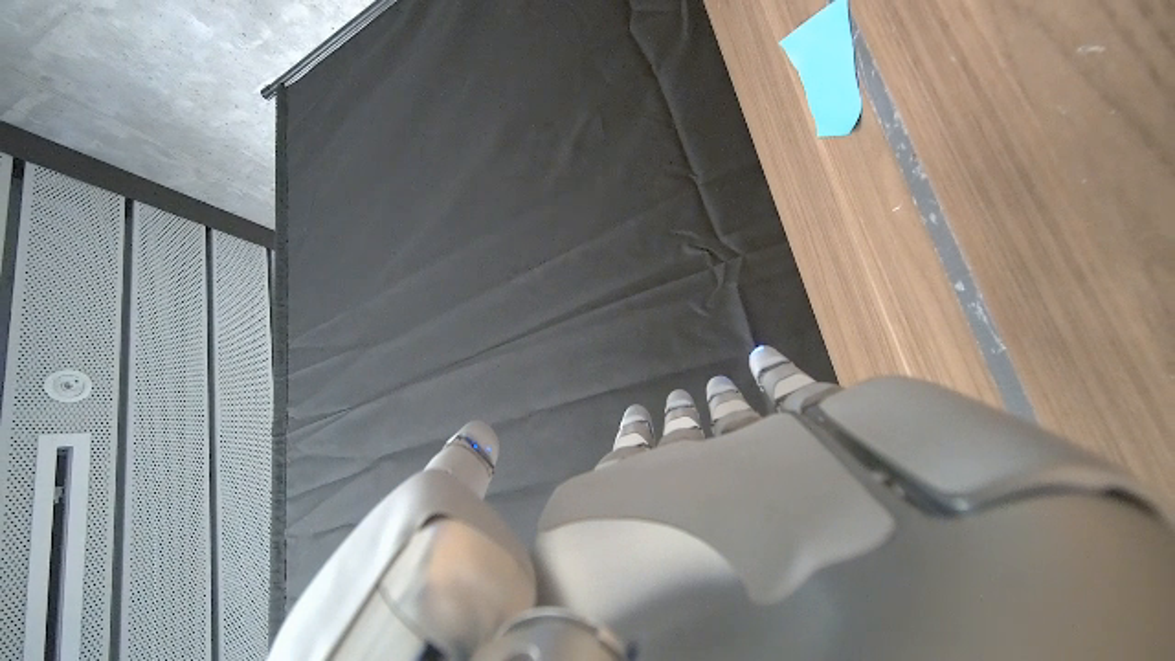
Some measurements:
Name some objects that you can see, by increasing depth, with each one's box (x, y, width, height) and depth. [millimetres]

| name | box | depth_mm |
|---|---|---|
| teal paper piece | [780, 0, 81, 138] | 295 |
| black fabric curtain | [279, 0, 553, 604] | 613 |

